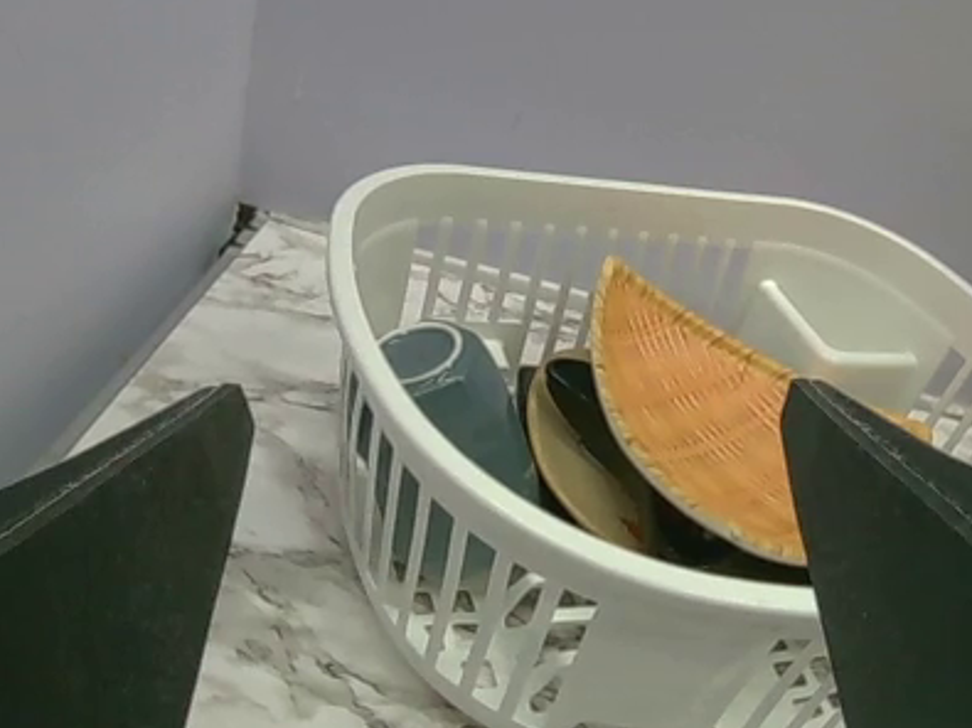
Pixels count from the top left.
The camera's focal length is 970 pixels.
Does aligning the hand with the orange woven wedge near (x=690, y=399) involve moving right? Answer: Yes
